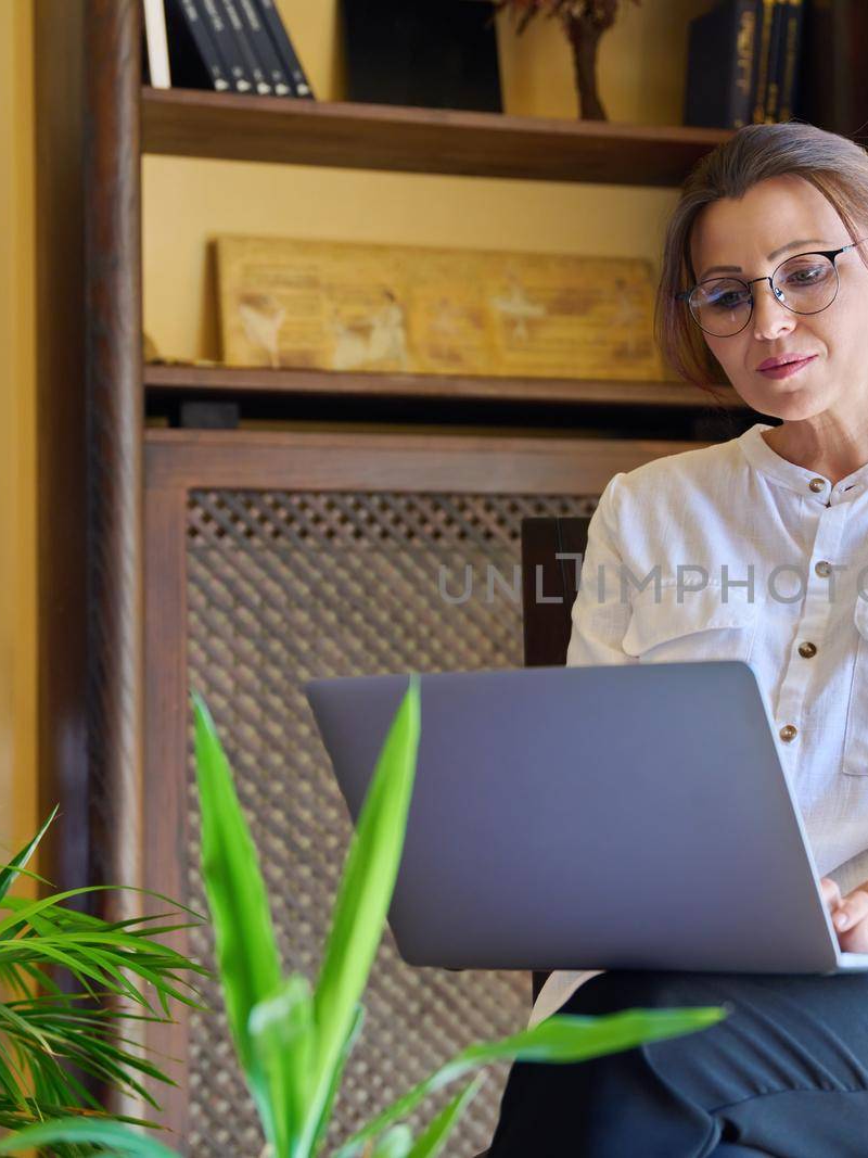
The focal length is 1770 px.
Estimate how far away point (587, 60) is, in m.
2.91
